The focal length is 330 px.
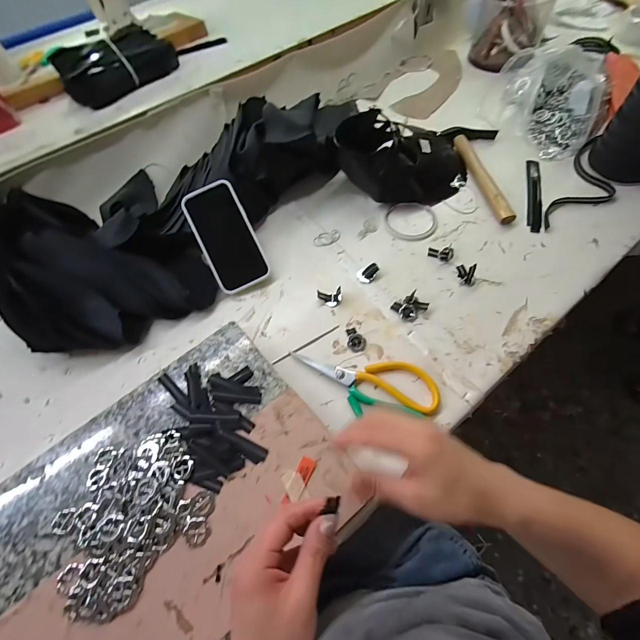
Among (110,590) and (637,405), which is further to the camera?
(637,405)

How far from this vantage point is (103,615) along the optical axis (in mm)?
299

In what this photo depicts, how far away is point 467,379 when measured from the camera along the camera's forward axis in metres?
0.410

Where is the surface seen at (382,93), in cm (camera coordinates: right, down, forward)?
(14.2, -51.4, 74.2)

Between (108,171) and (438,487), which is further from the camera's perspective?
(108,171)

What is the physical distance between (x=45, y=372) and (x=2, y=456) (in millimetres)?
110

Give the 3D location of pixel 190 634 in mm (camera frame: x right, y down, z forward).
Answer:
(-116, 280, 290)

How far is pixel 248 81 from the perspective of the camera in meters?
0.664

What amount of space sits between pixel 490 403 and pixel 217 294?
97.7 centimetres

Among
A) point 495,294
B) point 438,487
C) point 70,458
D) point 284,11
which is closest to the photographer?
point 438,487

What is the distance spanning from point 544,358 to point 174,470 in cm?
119.7

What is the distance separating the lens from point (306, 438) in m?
0.366

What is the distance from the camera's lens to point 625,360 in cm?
109.1

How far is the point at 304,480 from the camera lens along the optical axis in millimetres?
345

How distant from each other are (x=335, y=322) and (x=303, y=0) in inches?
35.02

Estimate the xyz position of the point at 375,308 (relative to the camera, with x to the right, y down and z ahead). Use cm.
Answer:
(8.1, -1.7, 47.2)

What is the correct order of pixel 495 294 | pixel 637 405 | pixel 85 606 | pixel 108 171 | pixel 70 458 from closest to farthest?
pixel 85 606 → pixel 70 458 → pixel 495 294 → pixel 108 171 → pixel 637 405

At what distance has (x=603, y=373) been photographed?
108.5 centimetres

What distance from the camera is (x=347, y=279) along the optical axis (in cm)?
49.9

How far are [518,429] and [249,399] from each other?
39.26 inches

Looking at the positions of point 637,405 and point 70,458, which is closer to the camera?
point 70,458

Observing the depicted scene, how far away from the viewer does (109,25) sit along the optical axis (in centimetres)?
71.7

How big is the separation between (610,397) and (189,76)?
146.5cm
